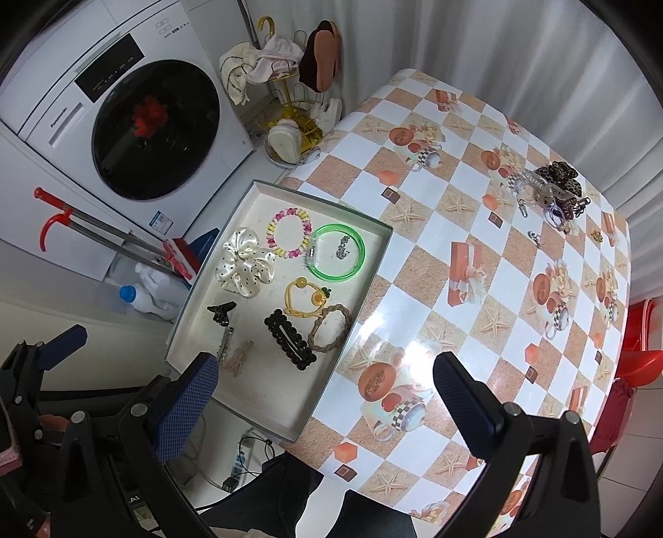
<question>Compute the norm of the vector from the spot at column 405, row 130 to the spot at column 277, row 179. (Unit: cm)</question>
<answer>~77.8 centimeters</answer>
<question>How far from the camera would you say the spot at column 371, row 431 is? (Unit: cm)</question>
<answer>~28.2 centimeters</answer>
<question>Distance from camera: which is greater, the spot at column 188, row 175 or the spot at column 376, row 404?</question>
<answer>the spot at column 188, row 175</answer>
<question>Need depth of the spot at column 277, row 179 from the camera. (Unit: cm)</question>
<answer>~105.5 centimeters</answer>
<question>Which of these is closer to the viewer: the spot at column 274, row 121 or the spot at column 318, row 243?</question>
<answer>the spot at column 318, row 243</answer>
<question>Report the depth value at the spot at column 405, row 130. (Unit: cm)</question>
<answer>~38.5 centimeters</answer>
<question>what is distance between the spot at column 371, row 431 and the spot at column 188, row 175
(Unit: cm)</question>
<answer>~99.7 centimeters</answer>
